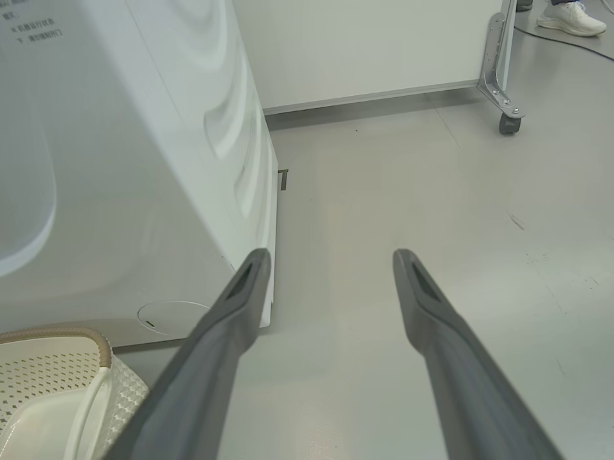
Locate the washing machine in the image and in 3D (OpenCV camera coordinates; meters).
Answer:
[121,191], at (-0.157, -0.033, 0.273)

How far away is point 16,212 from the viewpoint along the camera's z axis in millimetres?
300

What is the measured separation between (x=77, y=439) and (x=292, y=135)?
2.630 ft

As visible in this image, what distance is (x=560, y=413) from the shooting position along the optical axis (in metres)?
0.346

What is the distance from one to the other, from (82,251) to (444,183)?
0.643m

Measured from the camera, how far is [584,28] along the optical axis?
1095 mm

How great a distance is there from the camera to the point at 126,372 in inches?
14.65

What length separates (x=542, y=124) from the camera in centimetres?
77.0

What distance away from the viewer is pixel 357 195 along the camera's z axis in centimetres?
69.2

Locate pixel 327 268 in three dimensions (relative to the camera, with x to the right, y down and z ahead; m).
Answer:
(0.035, 0.069, 0.563)

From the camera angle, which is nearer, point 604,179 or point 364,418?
point 364,418

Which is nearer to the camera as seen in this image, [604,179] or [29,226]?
[29,226]

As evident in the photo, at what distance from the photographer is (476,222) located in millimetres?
585

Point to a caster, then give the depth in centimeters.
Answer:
(508, 124), 73.8 centimeters

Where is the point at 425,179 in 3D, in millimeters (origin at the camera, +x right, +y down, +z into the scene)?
(259, -113, 696)

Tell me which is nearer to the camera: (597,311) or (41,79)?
(41,79)

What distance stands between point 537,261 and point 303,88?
65.1 centimetres

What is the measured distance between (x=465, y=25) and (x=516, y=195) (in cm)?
41.7

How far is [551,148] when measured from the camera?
70.2cm

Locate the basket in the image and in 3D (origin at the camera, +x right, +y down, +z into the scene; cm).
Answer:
(37,339), at (-33.7, 13.7, 38.7)
